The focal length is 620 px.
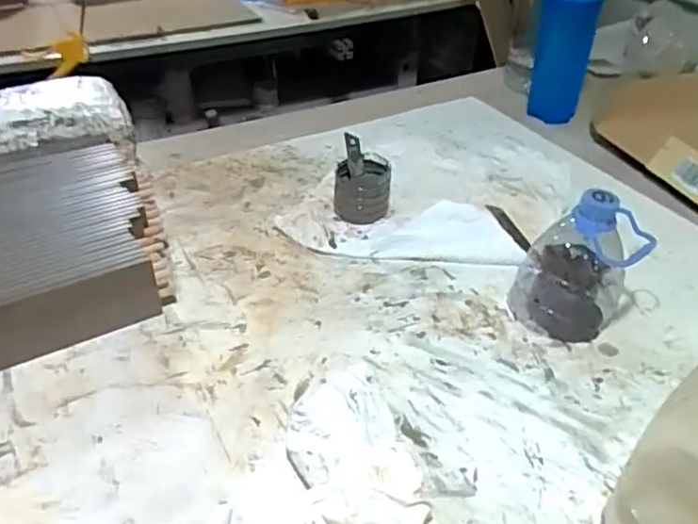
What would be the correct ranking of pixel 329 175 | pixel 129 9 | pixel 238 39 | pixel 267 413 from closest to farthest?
pixel 267 413 < pixel 329 175 < pixel 238 39 < pixel 129 9

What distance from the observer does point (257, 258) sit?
670mm

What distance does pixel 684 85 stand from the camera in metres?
0.810

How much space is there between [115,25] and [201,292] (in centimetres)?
143.2

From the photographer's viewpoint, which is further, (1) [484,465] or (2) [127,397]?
(2) [127,397]

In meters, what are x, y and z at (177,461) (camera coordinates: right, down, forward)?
(-0.129, 0.150, 0.464)

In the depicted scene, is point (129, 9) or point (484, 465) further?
point (129, 9)

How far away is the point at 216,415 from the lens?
0.499m

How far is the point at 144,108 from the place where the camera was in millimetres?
1929

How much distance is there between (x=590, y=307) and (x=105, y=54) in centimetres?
130.8

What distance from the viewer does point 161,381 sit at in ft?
1.746

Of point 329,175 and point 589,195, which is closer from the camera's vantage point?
point 589,195

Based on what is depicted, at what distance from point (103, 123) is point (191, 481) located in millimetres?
525

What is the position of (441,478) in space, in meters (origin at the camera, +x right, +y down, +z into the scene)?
(0.068, 0.160, 0.456)

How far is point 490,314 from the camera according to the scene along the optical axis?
1.960 feet

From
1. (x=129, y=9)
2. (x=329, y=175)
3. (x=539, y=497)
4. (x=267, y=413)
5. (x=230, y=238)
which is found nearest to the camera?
(x=539, y=497)

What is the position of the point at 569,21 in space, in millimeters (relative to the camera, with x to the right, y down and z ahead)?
(284, -310, 793)

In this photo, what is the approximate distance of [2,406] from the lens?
0.509m

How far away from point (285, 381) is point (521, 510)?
0.700ft

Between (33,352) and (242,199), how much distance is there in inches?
12.33

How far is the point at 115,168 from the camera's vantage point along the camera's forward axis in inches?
27.82

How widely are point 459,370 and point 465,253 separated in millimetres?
160

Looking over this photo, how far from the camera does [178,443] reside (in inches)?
18.83
